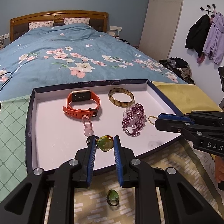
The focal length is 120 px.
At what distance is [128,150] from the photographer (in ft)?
0.321

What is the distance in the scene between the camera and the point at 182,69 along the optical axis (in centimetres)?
139.4

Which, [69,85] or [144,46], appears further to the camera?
[144,46]

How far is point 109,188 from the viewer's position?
135 mm

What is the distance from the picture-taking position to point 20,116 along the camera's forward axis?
7.24 inches

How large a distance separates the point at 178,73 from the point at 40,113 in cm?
167.1

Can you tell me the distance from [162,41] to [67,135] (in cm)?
229.0

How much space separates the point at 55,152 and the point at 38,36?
1.604 m

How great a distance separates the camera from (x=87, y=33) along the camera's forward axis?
1364 millimetres

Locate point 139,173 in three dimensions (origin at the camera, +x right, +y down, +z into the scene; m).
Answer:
(0.018, 0.040, 0.068)

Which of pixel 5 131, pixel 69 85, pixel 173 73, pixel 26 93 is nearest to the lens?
pixel 5 131

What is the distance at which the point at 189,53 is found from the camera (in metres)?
1.342

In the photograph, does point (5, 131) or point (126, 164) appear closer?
point (126, 164)

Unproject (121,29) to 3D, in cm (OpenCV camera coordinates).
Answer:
(22.9, -167.1, 198.3)

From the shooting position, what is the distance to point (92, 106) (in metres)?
0.241

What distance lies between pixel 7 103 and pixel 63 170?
0.812 ft

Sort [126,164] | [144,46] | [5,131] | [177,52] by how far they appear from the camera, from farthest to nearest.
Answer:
1. [144,46]
2. [177,52]
3. [5,131]
4. [126,164]

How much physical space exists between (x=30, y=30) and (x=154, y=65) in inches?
71.43

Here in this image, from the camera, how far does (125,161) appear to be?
0.273 feet

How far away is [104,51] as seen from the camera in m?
0.883

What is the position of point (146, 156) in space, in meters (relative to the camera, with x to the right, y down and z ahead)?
(0.055, 0.071, 0.174)

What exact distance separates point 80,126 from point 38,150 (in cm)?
8.3

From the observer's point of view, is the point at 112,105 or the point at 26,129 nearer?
the point at 26,129
